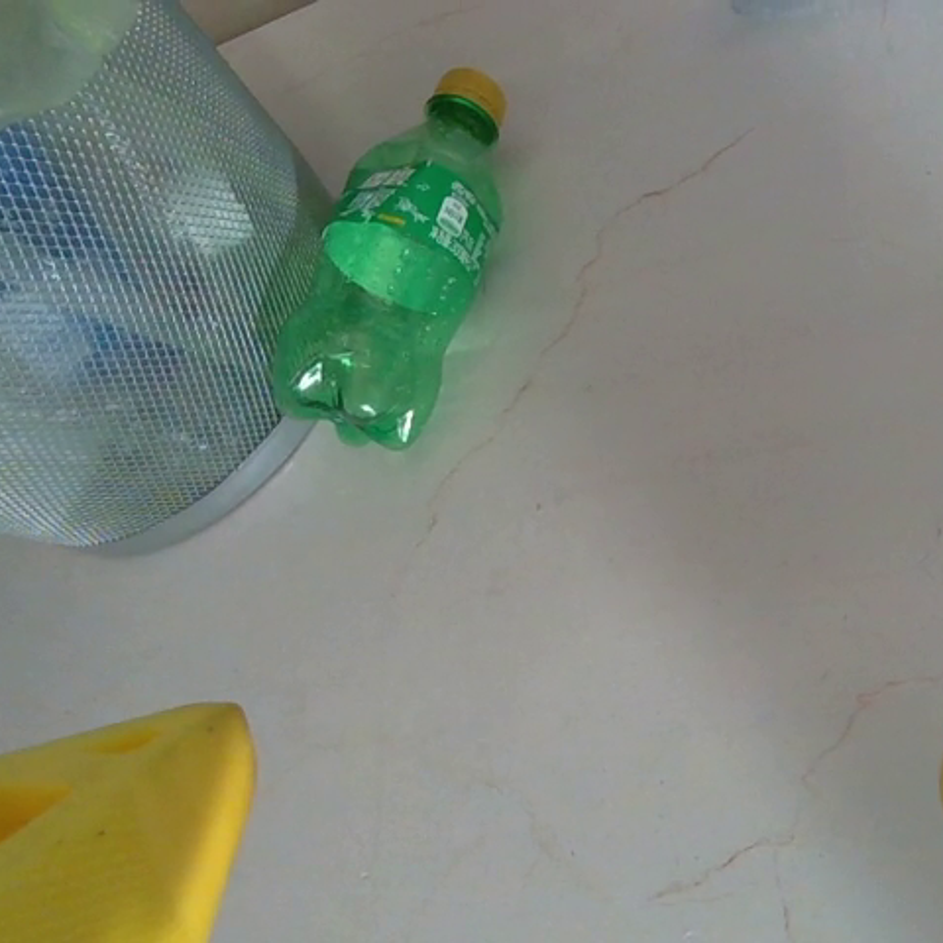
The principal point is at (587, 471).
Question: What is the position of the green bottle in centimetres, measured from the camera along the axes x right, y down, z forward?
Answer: [-8.0, -3.8, 27.0]

